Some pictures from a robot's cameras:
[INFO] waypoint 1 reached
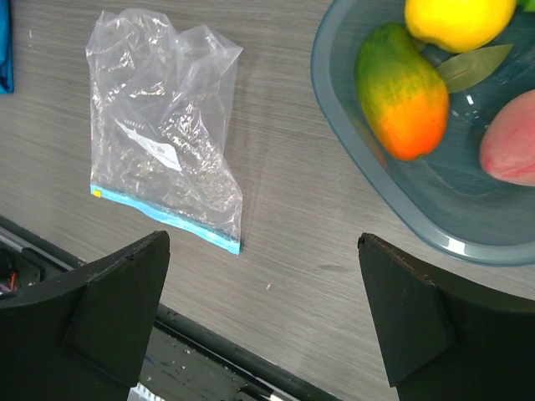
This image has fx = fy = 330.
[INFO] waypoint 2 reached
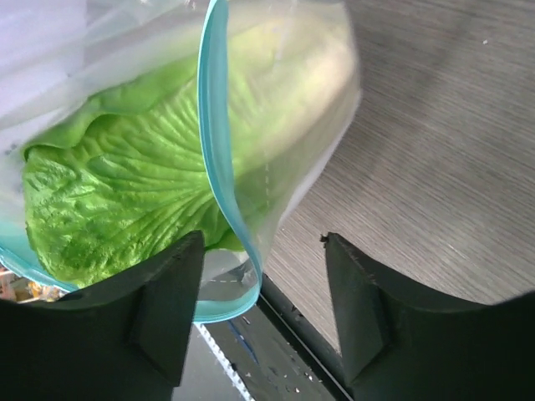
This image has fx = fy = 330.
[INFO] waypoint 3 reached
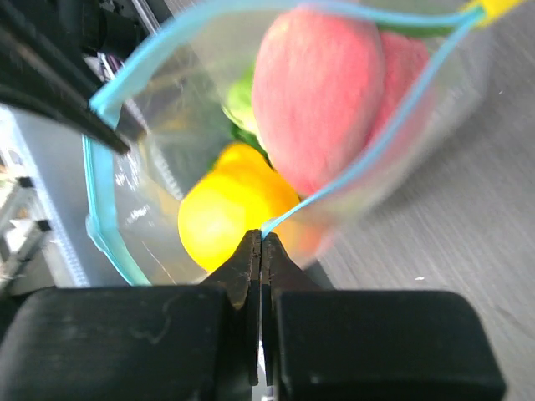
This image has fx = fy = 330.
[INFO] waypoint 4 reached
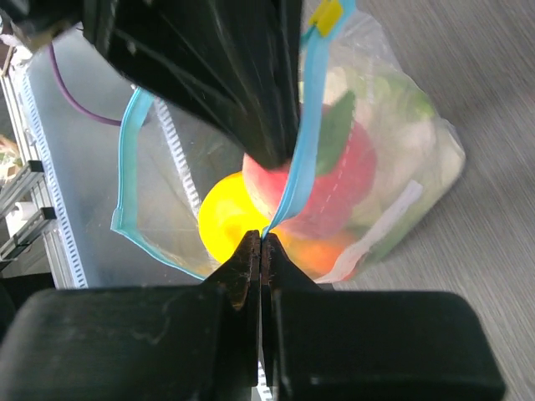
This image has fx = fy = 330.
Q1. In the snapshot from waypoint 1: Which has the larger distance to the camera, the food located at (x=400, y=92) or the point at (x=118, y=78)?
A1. The point at (x=118, y=78).

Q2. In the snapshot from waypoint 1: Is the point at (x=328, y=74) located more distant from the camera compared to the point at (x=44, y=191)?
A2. No.

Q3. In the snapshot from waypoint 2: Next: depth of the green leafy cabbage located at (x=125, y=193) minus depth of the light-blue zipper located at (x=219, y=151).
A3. ~21 mm.

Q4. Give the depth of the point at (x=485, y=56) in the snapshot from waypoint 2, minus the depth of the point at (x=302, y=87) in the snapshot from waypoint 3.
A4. 62 mm.

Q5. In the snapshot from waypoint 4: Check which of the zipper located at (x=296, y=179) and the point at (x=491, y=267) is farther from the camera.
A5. The point at (x=491, y=267).

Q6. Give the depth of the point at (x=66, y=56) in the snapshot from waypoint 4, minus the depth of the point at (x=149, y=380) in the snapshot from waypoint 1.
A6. 173 mm.

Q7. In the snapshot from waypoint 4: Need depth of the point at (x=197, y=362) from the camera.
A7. ~34 mm.

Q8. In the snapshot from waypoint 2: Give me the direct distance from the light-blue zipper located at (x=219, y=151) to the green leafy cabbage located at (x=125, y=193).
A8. ~51 mm.

